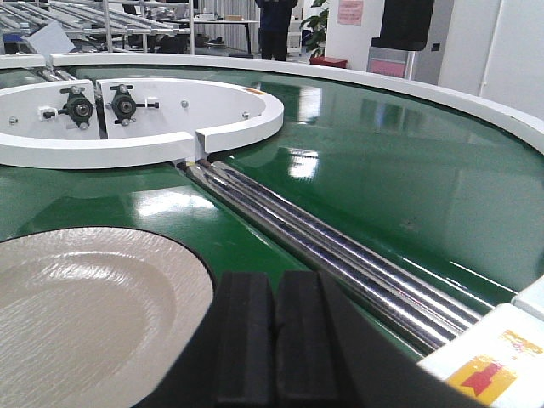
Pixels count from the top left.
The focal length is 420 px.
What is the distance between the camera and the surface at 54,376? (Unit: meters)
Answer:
~0.259 m
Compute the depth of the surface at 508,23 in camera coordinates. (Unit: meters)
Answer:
~2.812 m
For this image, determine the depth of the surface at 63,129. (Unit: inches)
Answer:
~40.3 in
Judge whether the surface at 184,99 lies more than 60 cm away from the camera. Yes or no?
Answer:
yes
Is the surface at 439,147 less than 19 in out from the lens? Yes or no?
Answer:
no
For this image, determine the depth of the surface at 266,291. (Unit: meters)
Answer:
~0.103 m
